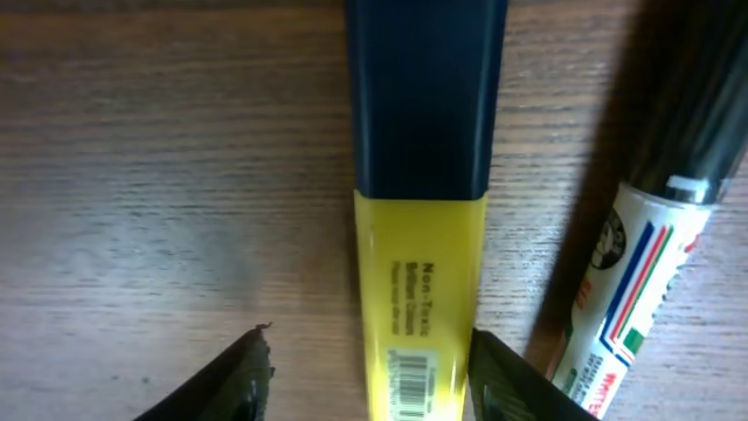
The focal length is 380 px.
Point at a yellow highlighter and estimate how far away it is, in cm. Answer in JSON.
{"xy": [424, 45], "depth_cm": 5.8}
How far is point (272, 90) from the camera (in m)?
0.080
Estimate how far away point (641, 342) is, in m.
0.081
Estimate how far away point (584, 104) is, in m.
0.075
